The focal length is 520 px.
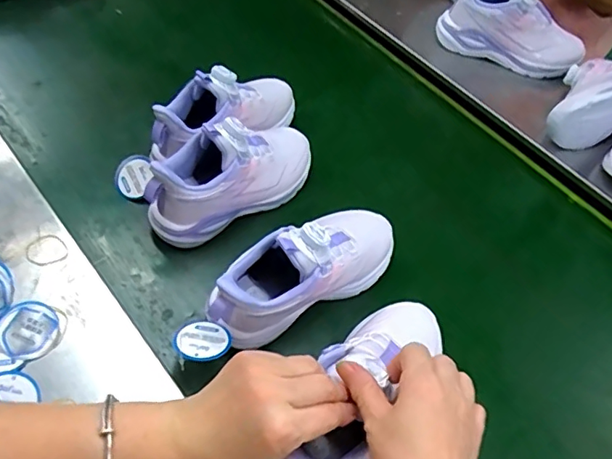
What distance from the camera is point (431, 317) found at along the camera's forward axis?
51.0cm

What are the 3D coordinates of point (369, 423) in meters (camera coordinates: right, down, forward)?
(0.042, 0.128, 0.347)

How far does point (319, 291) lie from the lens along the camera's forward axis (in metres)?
0.477

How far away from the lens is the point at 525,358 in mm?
558

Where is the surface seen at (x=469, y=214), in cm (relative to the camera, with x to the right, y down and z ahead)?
(20.2, -1.9, 65.6)

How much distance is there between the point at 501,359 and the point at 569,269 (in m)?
0.166

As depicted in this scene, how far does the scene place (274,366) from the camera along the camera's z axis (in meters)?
0.342

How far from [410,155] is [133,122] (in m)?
0.361

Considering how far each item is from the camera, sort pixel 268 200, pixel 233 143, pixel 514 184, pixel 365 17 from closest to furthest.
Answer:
1. pixel 233 143
2. pixel 268 200
3. pixel 514 184
4. pixel 365 17

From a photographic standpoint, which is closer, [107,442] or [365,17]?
[107,442]

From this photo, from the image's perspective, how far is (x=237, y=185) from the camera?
0.527m

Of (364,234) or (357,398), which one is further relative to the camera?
(364,234)

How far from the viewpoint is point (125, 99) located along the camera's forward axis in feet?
2.155

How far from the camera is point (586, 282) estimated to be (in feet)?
2.067

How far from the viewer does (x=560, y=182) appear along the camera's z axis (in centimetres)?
72.5

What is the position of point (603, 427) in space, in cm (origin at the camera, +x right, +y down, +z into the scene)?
(28.8, 19.2, 52.0)

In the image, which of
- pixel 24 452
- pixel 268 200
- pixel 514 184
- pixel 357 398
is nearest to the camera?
pixel 24 452

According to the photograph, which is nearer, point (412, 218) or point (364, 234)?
point (364, 234)

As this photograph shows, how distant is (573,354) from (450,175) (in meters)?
0.254

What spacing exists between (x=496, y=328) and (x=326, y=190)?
24.3 centimetres

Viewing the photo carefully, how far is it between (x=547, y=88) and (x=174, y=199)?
2.003 ft

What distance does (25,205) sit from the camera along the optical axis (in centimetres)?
50.9

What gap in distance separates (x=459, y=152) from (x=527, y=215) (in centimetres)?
11.9
